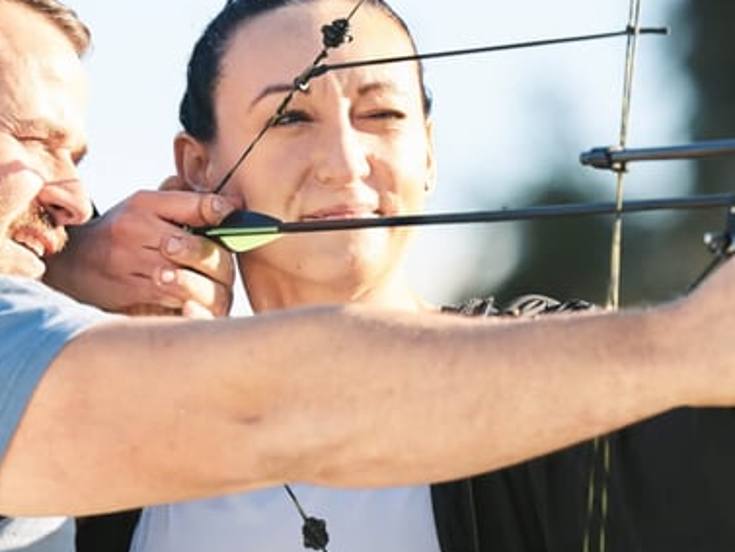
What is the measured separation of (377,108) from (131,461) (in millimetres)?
1148

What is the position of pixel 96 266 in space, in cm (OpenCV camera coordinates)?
(-32, -1, 278)

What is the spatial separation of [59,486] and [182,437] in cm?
12

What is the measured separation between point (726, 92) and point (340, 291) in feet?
24.5

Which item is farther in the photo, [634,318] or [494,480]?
[494,480]

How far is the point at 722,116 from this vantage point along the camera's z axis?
1000cm

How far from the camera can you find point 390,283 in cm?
285

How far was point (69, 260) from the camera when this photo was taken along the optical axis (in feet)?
9.23

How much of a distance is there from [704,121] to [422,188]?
7.30m

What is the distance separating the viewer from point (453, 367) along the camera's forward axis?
167 cm

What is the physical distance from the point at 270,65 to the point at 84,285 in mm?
355

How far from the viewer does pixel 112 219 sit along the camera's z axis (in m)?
2.79

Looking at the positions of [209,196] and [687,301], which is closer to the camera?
[687,301]

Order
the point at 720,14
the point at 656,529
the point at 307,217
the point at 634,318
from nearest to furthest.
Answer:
the point at 634,318, the point at 656,529, the point at 307,217, the point at 720,14

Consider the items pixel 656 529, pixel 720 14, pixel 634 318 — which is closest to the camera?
pixel 634 318

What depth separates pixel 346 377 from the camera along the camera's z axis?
5.55ft

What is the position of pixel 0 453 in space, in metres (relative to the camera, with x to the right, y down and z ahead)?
(-0.28, 0.13, 1.74)

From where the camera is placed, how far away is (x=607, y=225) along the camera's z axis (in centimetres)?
1065

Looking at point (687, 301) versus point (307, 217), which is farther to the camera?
point (307, 217)

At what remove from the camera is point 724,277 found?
5.49ft

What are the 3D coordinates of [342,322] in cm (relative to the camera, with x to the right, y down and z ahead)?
(-2, 3, 170)

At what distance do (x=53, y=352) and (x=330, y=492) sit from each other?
2.91 ft

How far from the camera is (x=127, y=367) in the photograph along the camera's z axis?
170cm
